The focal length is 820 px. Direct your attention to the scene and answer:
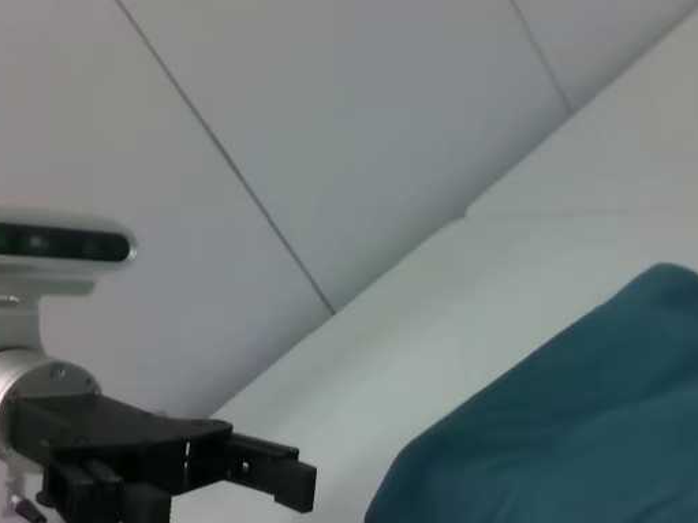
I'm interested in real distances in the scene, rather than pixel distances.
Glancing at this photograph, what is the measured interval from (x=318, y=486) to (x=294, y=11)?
54.1 centimetres

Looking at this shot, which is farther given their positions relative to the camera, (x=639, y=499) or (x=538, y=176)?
(x=538, y=176)

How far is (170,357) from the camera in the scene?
901 mm

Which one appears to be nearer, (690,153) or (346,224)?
(690,153)

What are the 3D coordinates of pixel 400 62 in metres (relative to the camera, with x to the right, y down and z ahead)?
(0.060, -0.230, 0.962)

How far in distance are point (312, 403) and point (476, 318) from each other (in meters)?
0.170

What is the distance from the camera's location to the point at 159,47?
868 millimetres

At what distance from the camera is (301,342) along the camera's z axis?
90.9 cm

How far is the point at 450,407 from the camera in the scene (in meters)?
0.578

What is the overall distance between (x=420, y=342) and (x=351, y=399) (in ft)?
0.252

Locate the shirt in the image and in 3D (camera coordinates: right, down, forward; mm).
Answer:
[603,445], at (133, 97, 430)

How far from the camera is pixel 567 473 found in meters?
0.424

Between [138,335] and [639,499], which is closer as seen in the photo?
[639,499]

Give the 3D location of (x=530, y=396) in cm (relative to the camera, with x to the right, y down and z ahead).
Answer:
(11.2, 8.3, 50.7)

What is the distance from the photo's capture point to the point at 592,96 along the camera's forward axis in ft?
3.486

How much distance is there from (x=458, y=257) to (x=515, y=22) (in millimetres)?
350

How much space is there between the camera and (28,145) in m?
0.829

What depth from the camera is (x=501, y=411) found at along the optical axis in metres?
0.506
